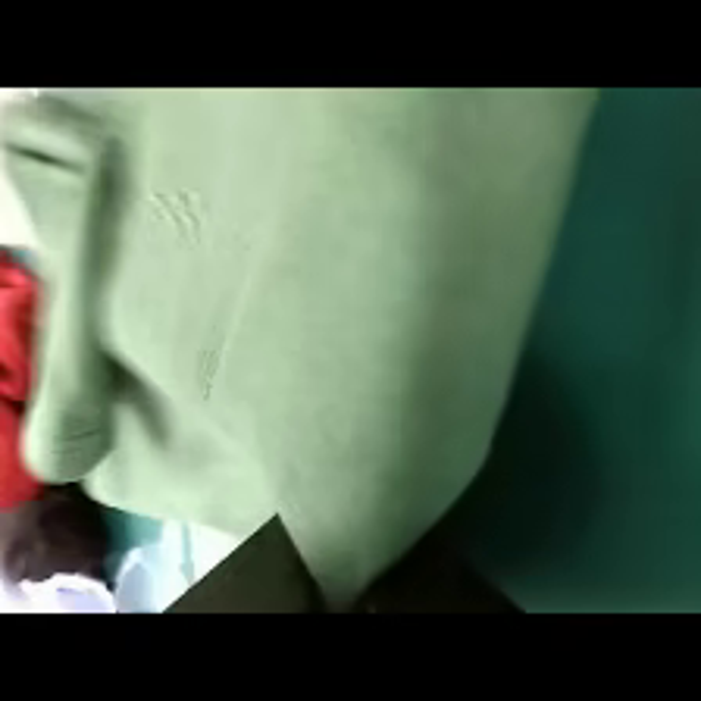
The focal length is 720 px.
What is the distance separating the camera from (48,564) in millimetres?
552

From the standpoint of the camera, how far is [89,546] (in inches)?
21.76

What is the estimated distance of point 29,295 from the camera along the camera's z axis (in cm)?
46.9

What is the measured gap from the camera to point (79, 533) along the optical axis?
1.810 feet
